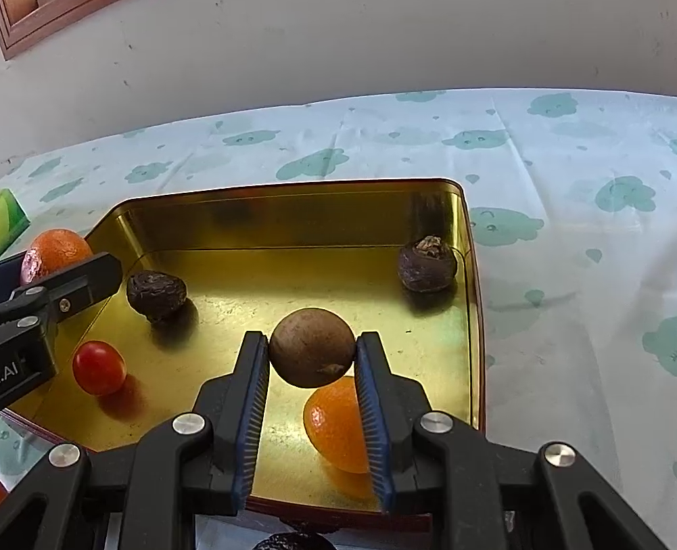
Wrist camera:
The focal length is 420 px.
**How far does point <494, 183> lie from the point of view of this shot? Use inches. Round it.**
12

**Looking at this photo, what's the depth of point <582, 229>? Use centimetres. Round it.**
24

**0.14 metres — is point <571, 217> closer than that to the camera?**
No

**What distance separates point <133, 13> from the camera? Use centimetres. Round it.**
55

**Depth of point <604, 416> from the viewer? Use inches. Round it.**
6

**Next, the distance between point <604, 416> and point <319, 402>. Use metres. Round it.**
0.13

